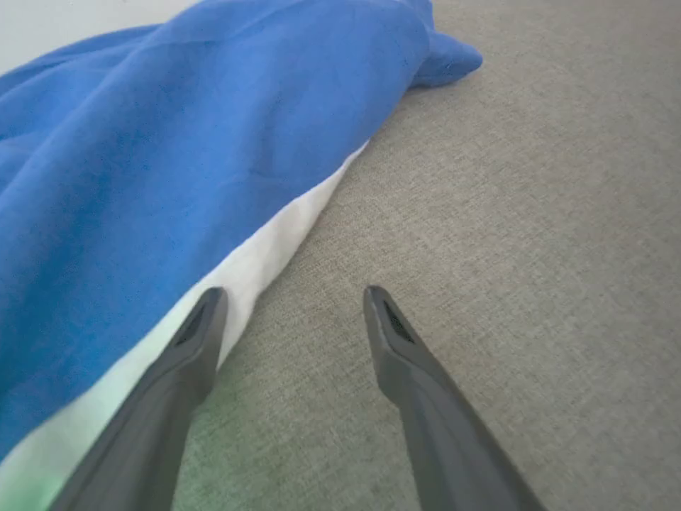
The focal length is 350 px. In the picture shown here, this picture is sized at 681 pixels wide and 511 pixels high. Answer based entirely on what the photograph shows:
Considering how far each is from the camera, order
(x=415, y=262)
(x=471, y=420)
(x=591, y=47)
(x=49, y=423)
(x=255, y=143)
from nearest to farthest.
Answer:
(x=471, y=420) < (x=49, y=423) < (x=255, y=143) < (x=415, y=262) < (x=591, y=47)

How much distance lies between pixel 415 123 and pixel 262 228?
11.3 centimetres

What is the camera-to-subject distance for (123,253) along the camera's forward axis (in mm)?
106

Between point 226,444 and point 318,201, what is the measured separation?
0.087 meters

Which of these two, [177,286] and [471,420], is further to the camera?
[177,286]

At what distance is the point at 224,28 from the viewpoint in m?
0.130

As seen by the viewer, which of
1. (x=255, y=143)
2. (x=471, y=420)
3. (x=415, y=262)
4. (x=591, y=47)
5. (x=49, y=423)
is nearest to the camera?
(x=471, y=420)

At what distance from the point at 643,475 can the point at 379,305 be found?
10.5cm

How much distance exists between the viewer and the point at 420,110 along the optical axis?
194mm

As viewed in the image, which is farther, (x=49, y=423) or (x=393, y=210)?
(x=393, y=210)

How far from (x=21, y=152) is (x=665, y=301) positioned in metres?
0.252

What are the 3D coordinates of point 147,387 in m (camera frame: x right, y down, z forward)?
(-0.039, 0.026, 0.068)

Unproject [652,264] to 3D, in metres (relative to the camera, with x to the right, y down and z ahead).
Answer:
(0.133, 0.004, 0.158)

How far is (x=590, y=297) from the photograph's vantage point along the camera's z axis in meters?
0.145

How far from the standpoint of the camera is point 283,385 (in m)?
0.112

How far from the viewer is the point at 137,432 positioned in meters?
0.059

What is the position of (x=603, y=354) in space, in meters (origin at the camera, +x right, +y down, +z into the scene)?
(0.094, 0.036, 0.134)

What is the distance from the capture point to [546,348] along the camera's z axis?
0.431 ft

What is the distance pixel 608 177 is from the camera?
0.596 ft

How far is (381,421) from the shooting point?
0.364ft

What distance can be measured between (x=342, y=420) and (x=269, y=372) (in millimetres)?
27

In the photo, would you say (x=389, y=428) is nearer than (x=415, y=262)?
Yes

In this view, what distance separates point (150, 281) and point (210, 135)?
0.054 meters
